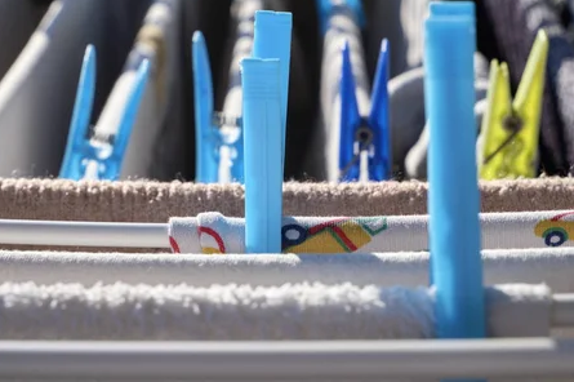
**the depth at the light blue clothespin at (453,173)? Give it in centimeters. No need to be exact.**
28

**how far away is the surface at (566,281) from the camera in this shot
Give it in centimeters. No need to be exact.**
30

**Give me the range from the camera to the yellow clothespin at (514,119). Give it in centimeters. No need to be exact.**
46

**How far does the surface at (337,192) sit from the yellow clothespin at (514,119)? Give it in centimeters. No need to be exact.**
13

